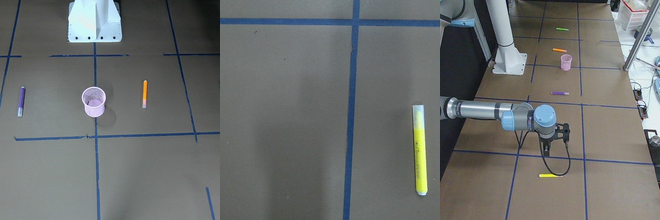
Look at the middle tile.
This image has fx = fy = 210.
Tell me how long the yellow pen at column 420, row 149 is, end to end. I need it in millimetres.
135 mm

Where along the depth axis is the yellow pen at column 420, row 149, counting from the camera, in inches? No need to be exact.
12 in

